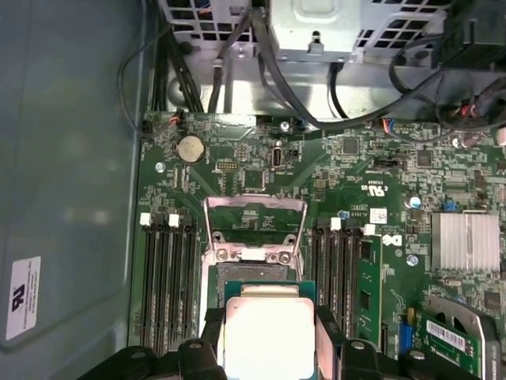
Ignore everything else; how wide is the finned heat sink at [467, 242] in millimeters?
Approximately 45 mm
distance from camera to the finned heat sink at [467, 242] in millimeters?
Approximately 225 mm
